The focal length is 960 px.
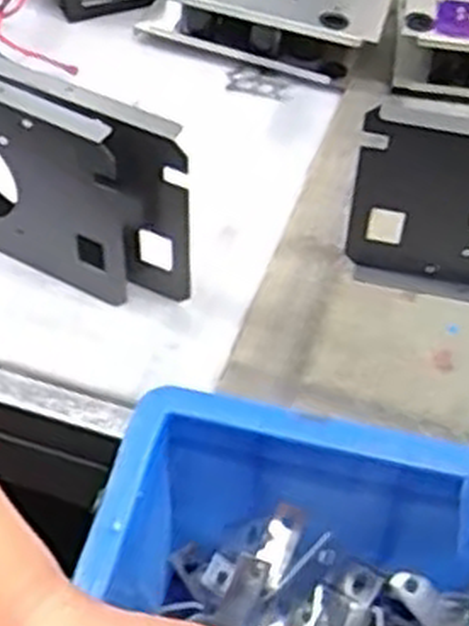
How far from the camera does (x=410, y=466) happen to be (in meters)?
0.43

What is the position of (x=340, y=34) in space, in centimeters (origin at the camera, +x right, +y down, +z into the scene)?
(8.7, -22.8, 76.2)

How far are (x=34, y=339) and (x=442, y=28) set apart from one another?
408 mm

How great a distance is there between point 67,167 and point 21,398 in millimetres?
146

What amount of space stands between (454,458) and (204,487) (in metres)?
0.12

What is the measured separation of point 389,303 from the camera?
0.67 m

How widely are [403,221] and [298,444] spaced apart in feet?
0.86

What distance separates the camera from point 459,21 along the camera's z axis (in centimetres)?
77.4

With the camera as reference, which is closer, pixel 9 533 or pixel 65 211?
pixel 9 533

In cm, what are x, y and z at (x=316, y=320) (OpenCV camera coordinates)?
(5.6, 0.5, 65.0)

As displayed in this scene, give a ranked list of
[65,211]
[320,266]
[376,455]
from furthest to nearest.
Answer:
[320,266]
[65,211]
[376,455]

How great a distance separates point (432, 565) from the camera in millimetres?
458

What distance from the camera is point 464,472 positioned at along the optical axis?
41.9 cm

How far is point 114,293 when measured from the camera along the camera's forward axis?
2.149ft

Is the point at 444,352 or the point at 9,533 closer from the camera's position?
the point at 9,533

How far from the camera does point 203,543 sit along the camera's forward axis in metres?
0.49

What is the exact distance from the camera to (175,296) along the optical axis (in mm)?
662

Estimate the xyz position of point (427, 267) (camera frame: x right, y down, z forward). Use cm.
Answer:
(13.7, -3.2, 67.3)

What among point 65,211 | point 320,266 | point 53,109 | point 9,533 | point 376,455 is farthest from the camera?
point 320,266

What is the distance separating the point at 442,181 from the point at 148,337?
0.726 ft

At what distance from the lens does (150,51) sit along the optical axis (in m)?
0.85

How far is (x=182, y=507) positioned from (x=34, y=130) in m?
0.24

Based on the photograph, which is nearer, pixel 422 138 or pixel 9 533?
pixel 9 533
